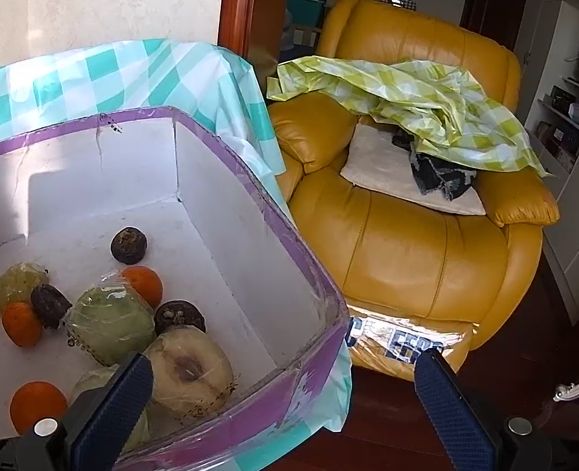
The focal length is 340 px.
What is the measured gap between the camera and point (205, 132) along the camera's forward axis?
285 millimetres

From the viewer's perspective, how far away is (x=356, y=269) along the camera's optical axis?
0.826m

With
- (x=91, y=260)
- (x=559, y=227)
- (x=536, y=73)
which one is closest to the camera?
(x=91, y=260)

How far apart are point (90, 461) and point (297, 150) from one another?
0.860m

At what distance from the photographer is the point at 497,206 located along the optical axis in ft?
2.715

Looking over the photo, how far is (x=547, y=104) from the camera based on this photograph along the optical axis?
6.587 ft

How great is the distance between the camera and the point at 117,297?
0.209 metres

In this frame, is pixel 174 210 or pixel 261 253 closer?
pixel 261 253

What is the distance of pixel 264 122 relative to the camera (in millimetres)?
444

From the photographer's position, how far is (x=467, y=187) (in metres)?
0.893

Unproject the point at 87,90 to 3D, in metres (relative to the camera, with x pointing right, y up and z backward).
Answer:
(-0.356, 0.266, -0.499)

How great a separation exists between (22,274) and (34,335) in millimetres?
65

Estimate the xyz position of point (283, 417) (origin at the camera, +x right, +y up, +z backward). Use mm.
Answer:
(-3, -94, -162)

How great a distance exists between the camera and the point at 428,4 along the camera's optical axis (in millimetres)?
3415

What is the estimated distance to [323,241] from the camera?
2.730 ft

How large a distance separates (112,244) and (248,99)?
0.239m

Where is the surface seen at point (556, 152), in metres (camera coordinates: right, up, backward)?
(1.805, 0.599, -1.772)

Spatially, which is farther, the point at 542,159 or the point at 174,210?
the point at 542,159

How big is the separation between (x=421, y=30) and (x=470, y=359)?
123.7 centimetres

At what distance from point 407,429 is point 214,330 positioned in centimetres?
87.4

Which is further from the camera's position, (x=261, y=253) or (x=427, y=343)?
(x=427, y=343)

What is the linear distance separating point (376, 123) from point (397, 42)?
33.9 centimetres

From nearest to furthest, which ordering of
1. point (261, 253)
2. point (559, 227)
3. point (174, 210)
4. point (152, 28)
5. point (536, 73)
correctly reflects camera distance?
point (261, 253)
point (174, 210)
point (152, 28)
point (559, 227)
point (536, 73)
